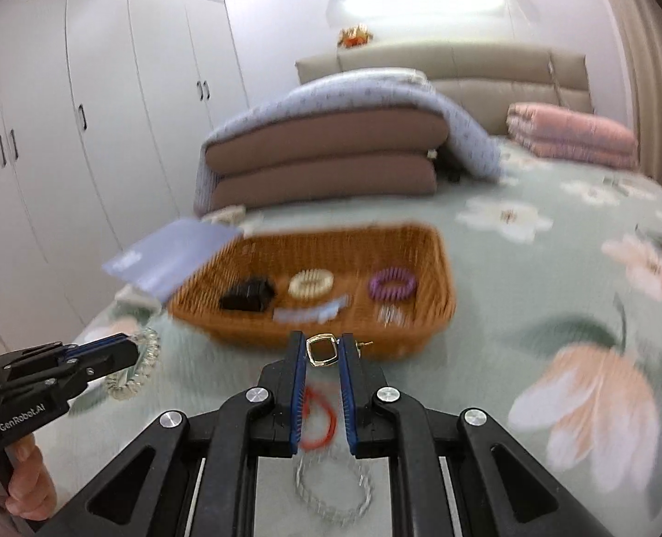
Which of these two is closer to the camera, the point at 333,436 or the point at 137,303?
the point at 333,436

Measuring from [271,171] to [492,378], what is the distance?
654 millimetres

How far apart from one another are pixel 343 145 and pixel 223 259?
15.87 inches

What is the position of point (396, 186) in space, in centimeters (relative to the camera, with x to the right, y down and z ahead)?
(14.8, -18.3, 61.1)

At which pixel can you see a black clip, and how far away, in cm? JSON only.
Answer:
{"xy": [250, 295], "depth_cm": 28.7}

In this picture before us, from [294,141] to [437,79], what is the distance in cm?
120.8

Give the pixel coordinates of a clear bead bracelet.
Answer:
(333, 492)

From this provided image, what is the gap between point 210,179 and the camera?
2.437ft

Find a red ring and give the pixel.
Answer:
(319, 418)

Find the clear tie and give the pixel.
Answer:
(139, 372)

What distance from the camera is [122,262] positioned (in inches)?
16.90

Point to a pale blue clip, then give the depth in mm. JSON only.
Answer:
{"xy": [310, 313], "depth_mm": 288}

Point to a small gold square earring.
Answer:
[322,351]

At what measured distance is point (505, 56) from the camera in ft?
3.366

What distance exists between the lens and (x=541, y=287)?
27.8cm

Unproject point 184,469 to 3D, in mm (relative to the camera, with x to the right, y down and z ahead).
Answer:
(-38, 54, 54)

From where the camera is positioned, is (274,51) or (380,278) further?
(274,51)

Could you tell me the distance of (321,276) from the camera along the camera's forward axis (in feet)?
1.129

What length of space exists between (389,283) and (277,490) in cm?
24.3

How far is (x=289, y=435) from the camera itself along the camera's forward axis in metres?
0.067

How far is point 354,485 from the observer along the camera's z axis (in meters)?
0.154

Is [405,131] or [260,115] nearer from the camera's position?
[405,131]

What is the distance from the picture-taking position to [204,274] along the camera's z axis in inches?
12.93
